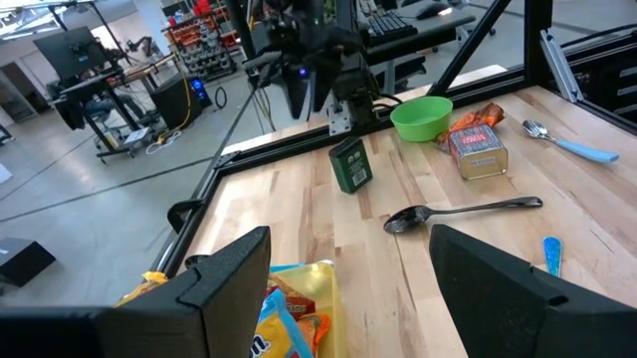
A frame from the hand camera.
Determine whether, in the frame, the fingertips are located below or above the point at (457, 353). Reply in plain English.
The fingertips appear above the point at (457, 353) in the frame.
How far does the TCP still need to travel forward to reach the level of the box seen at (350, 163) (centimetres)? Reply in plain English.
Along the tool axis, the box seen at (350, 163) sits beyond the tool tip by 41.9cm.
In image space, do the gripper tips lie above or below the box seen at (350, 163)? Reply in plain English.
The gripper tips appear below the box seen at (350, 163) in the picture.
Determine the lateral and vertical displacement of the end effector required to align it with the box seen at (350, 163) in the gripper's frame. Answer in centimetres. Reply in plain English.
The alignment correction needed for the box seen at (350, 163) in the end effector's frame is 3.7cm right and 9.9cm down.
